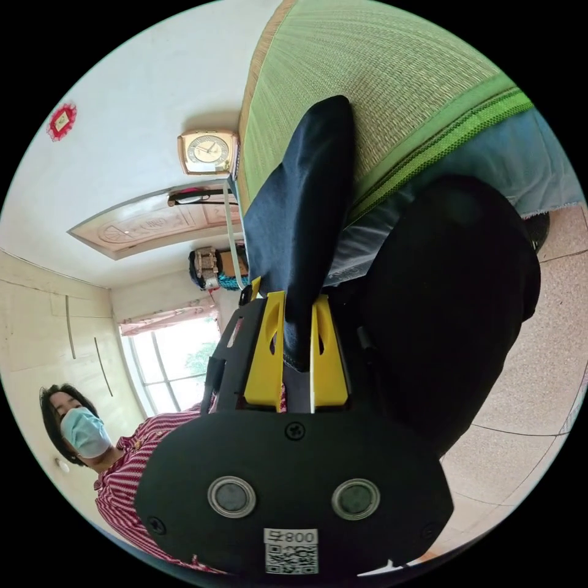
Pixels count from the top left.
Operator: Work out which of the spot at pixel (152, 275) and the spot at pixel (345, 258) is closer to the camera.
Robot: spot at pixel (345, 258)
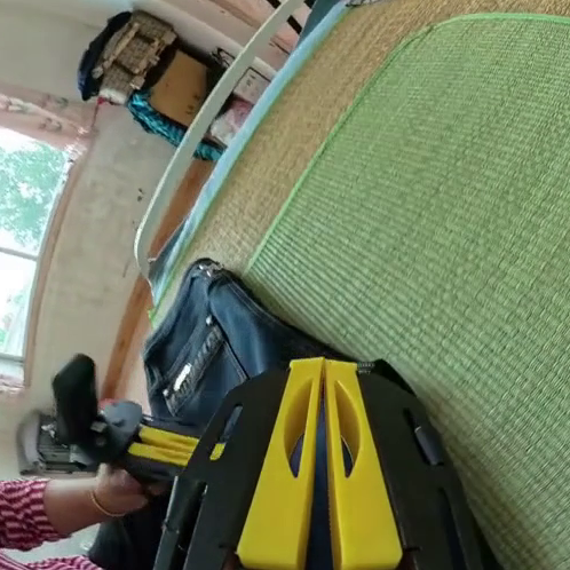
Operator: Work out which of the spot at pixel (294, 149) and the spot at pixel (309, 291) is closer to the camera.
Robot: spot at pixel (309, 291)
